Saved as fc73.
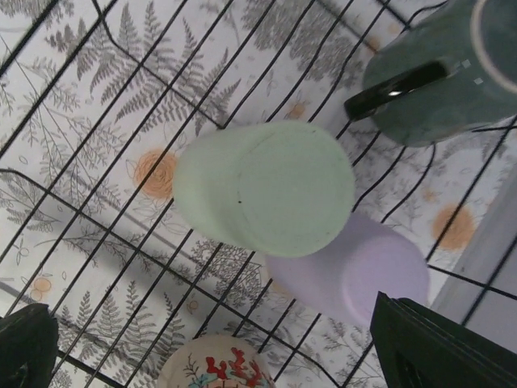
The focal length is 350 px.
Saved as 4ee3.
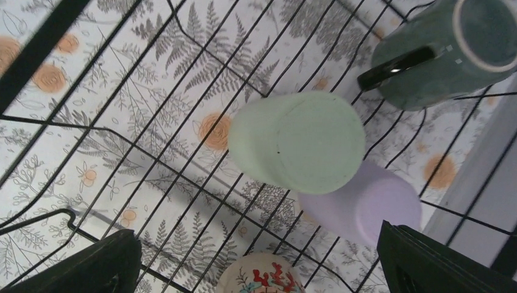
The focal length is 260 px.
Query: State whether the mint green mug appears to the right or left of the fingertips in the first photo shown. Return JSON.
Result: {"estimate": "right"}
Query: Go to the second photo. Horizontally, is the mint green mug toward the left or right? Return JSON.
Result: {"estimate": "right"}
